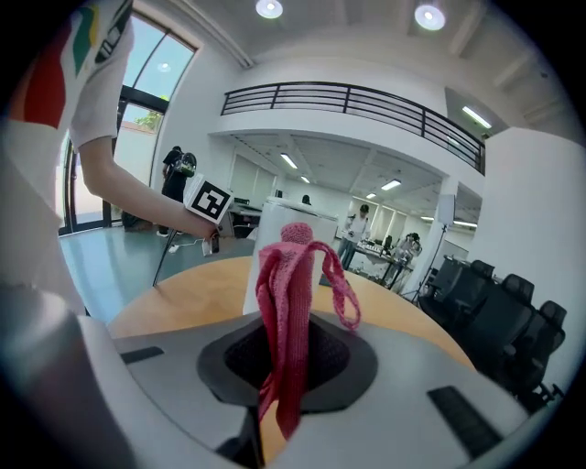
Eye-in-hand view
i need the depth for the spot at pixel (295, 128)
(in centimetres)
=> 216.5 centimetres
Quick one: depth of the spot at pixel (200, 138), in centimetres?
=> 252.3 centimetres
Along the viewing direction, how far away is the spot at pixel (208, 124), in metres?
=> 2.506 metres
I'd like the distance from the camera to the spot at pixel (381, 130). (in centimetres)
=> 172.5 centimetres
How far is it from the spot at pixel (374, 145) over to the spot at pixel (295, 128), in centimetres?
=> 144.9 centimetres
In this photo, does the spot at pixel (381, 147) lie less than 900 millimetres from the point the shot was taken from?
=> no
